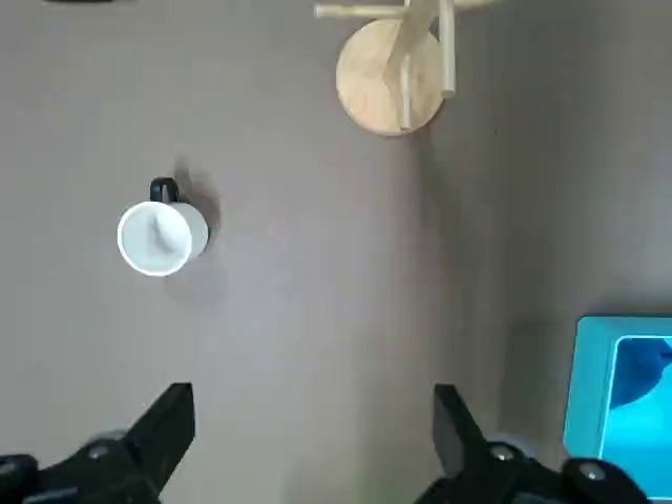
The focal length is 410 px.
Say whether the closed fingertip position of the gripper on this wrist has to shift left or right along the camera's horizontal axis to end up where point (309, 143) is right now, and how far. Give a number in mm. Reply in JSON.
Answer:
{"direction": "left", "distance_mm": 32}

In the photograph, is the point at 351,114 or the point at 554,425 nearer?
the point at 351,114

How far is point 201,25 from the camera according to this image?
54.7 centimetres

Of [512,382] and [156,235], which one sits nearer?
[156,235]

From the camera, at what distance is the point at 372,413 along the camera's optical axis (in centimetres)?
65.1

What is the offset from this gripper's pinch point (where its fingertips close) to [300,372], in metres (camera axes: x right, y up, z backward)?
(-0.050, -0.129, -0.483)

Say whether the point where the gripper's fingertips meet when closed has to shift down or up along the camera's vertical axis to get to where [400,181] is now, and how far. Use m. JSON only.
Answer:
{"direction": "up", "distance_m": 0.160}

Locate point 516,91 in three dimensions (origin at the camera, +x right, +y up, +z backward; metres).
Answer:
(0.247, 0.230, -0.559)

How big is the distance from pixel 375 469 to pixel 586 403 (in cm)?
34.1

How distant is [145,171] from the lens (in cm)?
58.5

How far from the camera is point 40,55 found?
1.820 feet

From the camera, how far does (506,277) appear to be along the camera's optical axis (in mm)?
609

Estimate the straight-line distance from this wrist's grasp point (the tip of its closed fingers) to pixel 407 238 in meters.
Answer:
0.463

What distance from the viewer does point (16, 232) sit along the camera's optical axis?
60.2cm

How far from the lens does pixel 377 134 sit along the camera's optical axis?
1.878ft

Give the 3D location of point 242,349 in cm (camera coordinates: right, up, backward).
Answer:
(-14.9, -14.2, -63.3)

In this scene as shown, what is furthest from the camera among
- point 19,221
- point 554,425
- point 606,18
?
point 554,425

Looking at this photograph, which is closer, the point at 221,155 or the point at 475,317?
the point at 221,155

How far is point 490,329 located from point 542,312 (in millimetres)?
82

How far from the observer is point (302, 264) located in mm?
608

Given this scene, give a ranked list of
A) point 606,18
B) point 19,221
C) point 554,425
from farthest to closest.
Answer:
point 554,425 → point 19,221 → point 606,18

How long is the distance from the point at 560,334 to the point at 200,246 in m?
0.556

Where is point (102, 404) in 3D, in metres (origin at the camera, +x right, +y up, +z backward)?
(-0.380, -0.237, -0.652)

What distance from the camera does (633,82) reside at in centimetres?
55.6

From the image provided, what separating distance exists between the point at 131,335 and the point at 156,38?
0.434 m

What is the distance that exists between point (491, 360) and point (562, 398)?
0.135m

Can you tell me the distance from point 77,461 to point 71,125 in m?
0.621
